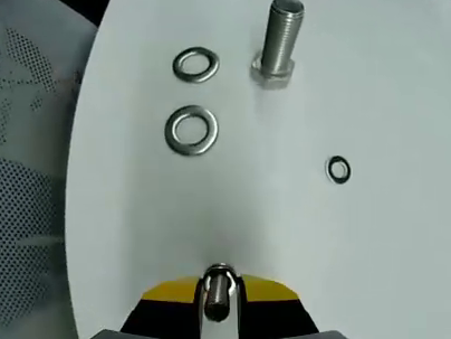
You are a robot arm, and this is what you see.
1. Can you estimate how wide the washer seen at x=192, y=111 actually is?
Roughly 37mm.
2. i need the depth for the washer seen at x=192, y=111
Around 163mm.
